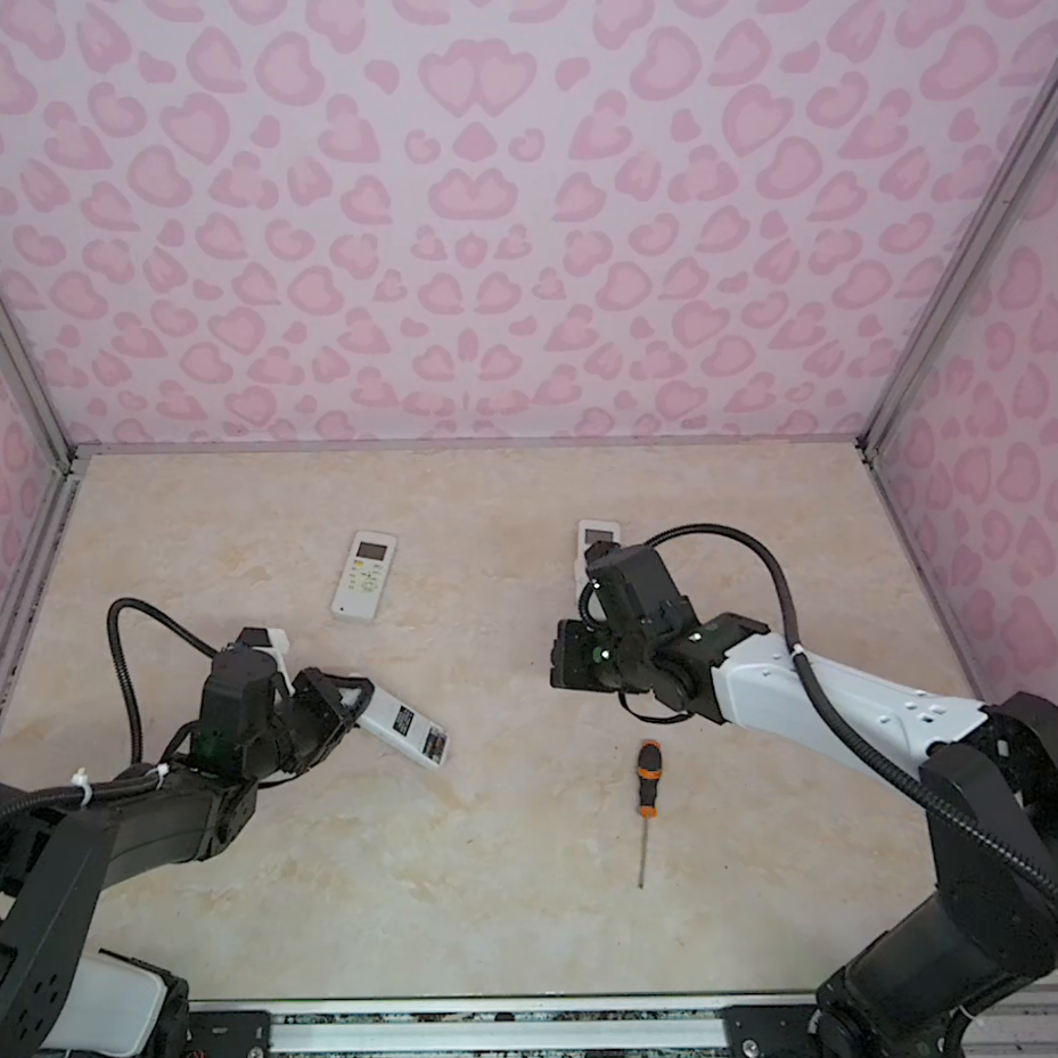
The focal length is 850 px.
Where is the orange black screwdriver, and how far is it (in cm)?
(648, 765), 91.4 cm
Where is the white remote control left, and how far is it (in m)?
(366, 572), 1.068 m
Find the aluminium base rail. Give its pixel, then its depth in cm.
(449, 1057), 76.1 cm
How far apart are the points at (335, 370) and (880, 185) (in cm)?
69.5
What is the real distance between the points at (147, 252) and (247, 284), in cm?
12.2
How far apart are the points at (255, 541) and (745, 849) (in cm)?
68.1
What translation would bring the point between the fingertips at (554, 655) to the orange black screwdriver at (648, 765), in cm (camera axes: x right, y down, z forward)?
10.0, 11.7, -0.9
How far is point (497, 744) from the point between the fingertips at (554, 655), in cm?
11.9
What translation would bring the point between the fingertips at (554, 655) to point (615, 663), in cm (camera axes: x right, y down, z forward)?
3.5, -1.5, -14.0
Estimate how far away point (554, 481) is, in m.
1.20
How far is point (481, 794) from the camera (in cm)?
90.5
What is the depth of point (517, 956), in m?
0.81
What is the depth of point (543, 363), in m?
1.16
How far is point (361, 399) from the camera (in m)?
1.20
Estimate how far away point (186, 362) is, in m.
1.15
